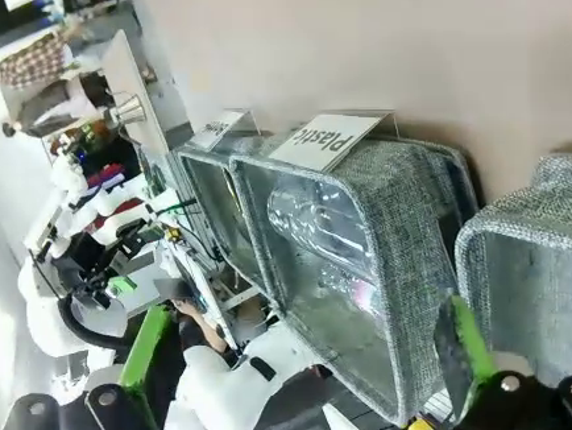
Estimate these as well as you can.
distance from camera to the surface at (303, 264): 61 cm
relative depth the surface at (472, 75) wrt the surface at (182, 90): -64 cm
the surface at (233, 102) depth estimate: 69 cm
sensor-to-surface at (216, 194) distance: 79 cm
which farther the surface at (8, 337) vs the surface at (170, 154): The surface at (8, 337)
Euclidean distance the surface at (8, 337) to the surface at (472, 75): 436 cm
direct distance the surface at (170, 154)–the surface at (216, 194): 116 cm
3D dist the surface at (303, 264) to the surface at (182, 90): 50 cm
